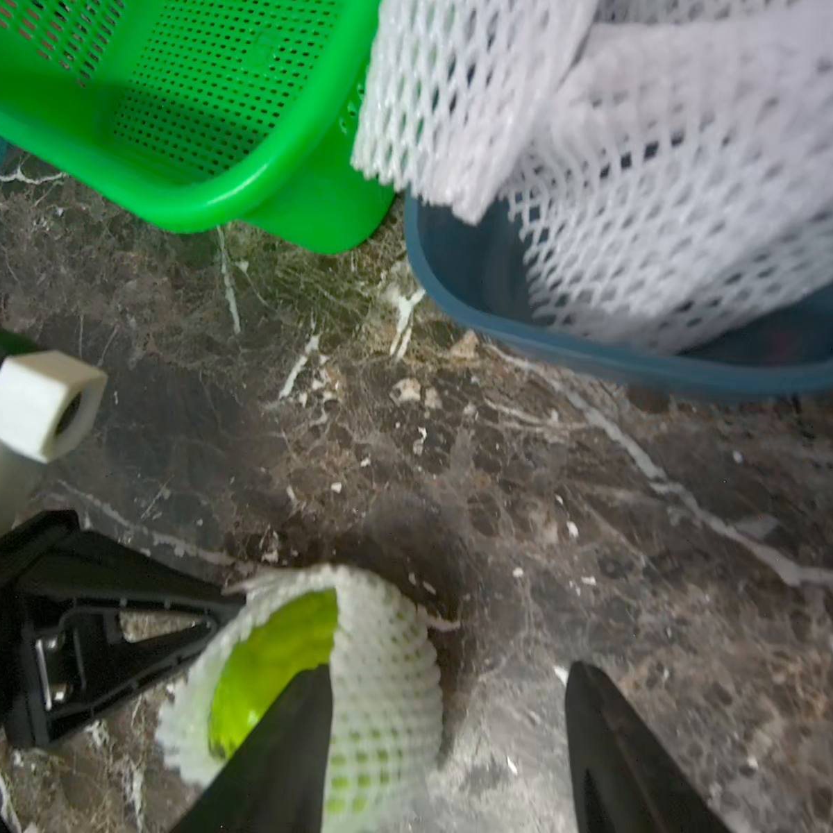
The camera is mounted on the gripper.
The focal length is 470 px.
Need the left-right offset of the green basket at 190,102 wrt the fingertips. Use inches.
7.0in to the left
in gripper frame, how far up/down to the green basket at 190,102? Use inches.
5.2in up
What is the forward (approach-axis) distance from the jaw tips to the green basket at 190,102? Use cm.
32.1cm
